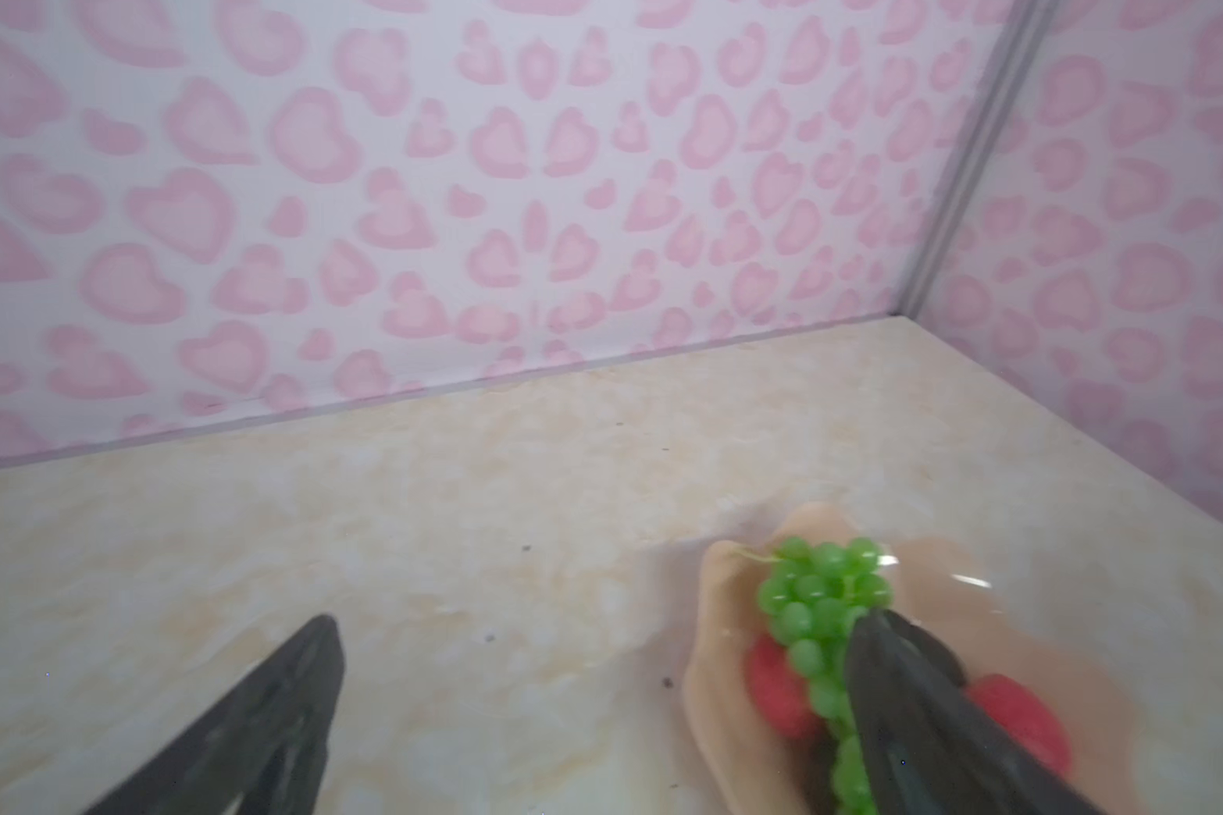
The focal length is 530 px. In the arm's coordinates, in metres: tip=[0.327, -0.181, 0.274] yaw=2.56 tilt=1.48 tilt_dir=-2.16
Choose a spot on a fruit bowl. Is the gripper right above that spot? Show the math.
Fruit bowl: at (944, 595)
Going straight down, the gripper lands: below the image
Offset right in the image: about 0.269 m
Offset up in the image: about 0.172 m
Image right, in the arm's axes = (cos(yaw), sin(yaw)) = (cos(2.56), sin(2.56)) = (-0.836, 0.549)
Image up, in the arm's axes = (-sin(yaw), cos(yaw)) = (-0.549, -0.836)
Move = offset right * image right + offset up * image up = 0.269 * (-0.836, 0.549) + 0.172 * (-0.549, -0.836) = (-0.319, 0.004) m
Target = tip + move = (0.327, -0.181) + (-0.319, 0.004) = (0.008, -0.177) m
Length of the move = sqrt((-0.319)^2 + 0.004^2) = 0.319 m
Lined up (within 0.02 m)? 0.319 >= 0.02, so no
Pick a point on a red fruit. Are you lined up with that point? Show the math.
Red fruit: at (996, 692)
Going straight down, the gripper lands: below the image
Offset right in the image: about 0.248 m
Offset up in the image: about 0.101 m
Image right, in the arm's axes = (cos(yaw), sin(yaw)) = (cos(2.56), sin(2.56)) = (-0.836, 0.549)
Image up, in the arm's axes = (-sin(yaw), cos(yaw)) = (-0.549, -0.836)
Move = offset right * image right + offset up * image up = 0.248 * (-0.836, 0.549) + 0.101 * (-0.549, -0.836) = (-0.263, 0.052) m
Target = tip + move = (0.327, -0.181) + (-0.263, 0.052) = (0.064, -0.129) m
Length of the move = sqrt((-0.263)^2 + 0.052^2) = 0.268 m
Lined up (within 0.02 m)? 0.268 >= 0.02, so no
